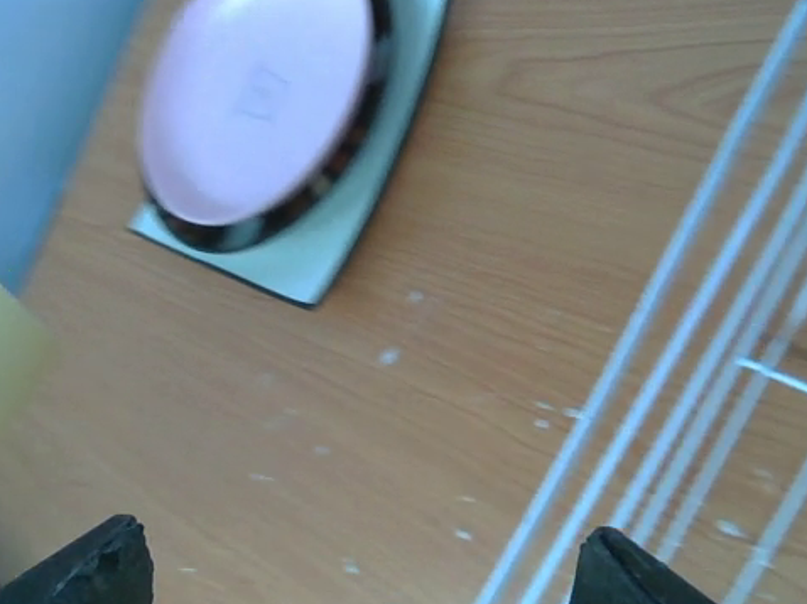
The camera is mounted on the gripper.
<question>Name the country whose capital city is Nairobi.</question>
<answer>Nairobi is the capital of Kenya.</answer>
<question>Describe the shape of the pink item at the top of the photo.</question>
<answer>Round, like a disc</answer>
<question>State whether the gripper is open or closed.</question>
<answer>The gripper is open.</answer>
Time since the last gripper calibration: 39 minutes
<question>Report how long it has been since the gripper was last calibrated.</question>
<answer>39 minutes</answer>
<question>Distance the end effector must still advance to come level with the black-rimmed plate at pixel (227, 231)?</question>
<answer>335mm</answer>
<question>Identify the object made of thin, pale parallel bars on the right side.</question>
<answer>It looks like a white wire rack.</answer>
